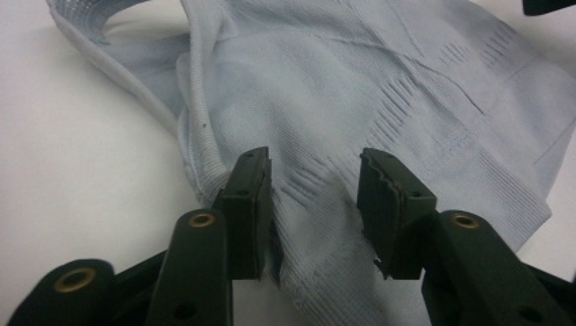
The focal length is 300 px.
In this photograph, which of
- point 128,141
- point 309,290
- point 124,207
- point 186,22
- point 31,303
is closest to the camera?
point 31,303

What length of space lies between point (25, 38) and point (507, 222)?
32.4 cm

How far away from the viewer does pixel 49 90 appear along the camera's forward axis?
17.8cm

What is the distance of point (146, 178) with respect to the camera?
156 millimetres

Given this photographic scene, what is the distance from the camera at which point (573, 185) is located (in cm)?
20.6

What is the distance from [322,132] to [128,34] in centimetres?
16.4

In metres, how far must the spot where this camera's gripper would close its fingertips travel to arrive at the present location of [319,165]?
0.027

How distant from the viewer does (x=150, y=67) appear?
7.07 inches

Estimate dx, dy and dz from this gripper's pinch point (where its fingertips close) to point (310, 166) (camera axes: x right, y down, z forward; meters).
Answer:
(0.001, -0.001, 0.027)

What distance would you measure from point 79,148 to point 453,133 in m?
0.216

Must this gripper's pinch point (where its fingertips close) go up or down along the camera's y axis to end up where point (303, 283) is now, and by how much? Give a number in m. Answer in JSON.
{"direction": "down", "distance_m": 0.038}

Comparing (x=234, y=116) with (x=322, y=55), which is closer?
(x=234, y=116)

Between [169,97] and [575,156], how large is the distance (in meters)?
0.288

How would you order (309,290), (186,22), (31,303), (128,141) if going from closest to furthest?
(31,303), (309,290), (128,141), (186,22)

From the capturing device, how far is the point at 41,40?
199 millimetres

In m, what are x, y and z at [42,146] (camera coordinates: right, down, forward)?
(-0.132, -0.010, 0.157)

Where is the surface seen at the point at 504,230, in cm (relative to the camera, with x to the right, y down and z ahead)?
(12.1, 3.7, 16.3)

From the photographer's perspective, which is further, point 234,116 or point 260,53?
point 260,53

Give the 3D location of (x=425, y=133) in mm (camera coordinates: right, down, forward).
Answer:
(82, -18, 175)

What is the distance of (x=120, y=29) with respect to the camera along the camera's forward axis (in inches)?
8.37

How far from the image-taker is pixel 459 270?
0.189 feet

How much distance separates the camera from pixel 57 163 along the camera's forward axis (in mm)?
153

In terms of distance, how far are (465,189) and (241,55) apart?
0.502 ft

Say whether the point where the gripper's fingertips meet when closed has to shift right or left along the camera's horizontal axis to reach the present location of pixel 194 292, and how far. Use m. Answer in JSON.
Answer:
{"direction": "left", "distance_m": 0.026}

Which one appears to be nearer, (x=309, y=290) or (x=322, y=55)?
(x=309, y=290)

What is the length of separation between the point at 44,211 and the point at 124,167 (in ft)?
0.129

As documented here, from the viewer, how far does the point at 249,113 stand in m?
0.157
